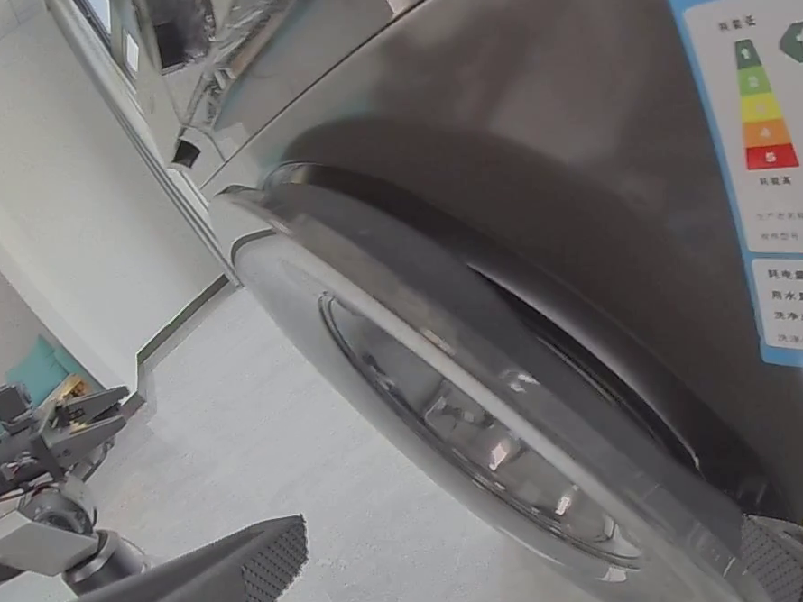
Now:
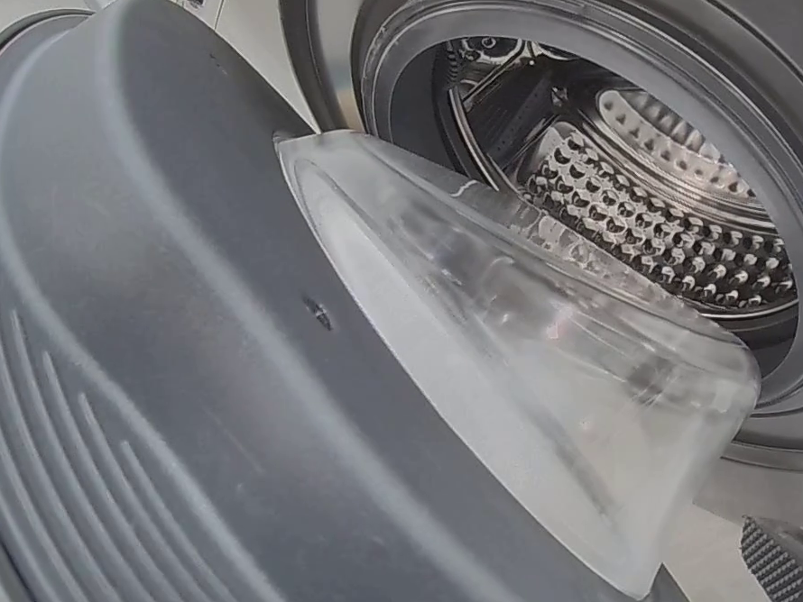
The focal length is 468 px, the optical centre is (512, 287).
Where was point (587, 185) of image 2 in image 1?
hidden
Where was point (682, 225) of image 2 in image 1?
hidden
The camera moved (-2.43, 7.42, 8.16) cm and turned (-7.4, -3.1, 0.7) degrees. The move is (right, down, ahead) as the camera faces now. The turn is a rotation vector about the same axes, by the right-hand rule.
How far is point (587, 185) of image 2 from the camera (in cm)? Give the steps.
Same point in image 1: hidden, so can't triangulate
Estimated depth ≈ 58.4 cm
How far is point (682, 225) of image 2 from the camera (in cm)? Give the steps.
Same point in image 1: hidden, so can't triangulate
Estimated depth ≈ 56.1 cm
